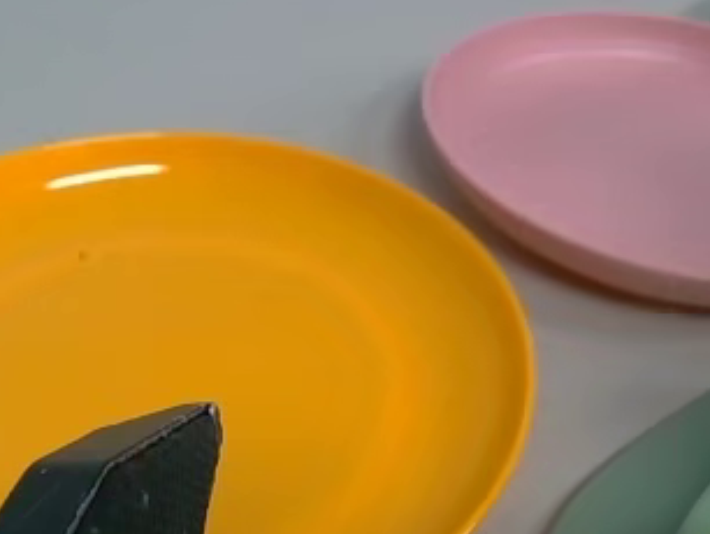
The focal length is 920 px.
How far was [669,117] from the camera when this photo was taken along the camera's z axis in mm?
370

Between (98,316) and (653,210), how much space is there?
0.186 m

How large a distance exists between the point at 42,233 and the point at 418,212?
0.376ft

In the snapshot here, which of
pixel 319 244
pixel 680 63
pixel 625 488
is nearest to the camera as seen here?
pixel 625 488

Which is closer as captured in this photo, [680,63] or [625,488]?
[625,488]

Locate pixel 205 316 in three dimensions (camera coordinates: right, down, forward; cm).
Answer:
(-4.2, 1.5, 26.6)

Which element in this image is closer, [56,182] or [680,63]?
[56,182]

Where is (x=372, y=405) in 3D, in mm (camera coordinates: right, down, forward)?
(5, 37, 239)

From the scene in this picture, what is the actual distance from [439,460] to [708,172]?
18.6 cm

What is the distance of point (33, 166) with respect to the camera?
29.6cm

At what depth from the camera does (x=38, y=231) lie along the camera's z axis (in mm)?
291

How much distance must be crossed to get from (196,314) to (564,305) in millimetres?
110

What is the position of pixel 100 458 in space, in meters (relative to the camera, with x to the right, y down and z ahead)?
(-0.021, 0.016, 0.078)

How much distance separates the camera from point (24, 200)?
294mm

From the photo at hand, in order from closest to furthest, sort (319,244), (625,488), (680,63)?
(625,488) < (319,244) < (680,63)

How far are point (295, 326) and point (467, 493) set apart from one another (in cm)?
8.2

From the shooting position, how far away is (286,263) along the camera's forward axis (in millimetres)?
286

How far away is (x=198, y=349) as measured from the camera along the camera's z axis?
0.838 feet

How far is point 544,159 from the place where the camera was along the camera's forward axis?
33.4 centimetres

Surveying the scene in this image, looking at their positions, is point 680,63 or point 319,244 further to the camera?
point 680,63

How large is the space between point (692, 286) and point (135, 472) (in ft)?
0.729

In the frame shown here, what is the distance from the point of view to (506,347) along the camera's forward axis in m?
0.238

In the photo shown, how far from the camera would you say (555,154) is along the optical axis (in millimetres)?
338
